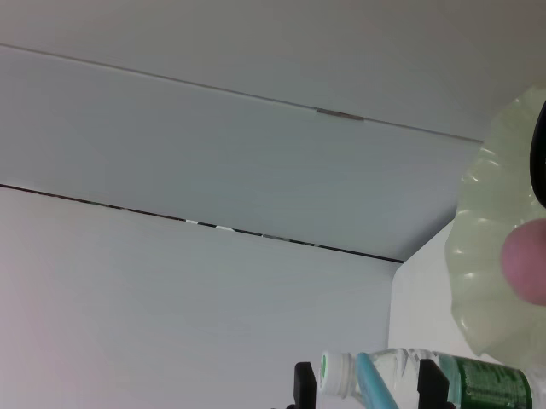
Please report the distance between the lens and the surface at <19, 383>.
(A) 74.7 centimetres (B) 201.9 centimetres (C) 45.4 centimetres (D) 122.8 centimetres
A
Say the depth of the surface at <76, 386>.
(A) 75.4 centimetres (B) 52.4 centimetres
A
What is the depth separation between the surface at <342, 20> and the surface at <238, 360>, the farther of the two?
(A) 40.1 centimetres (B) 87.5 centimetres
A
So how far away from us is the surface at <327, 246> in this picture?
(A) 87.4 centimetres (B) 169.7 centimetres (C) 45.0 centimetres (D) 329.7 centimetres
A
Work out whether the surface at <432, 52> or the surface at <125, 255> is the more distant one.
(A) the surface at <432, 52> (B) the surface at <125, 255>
B
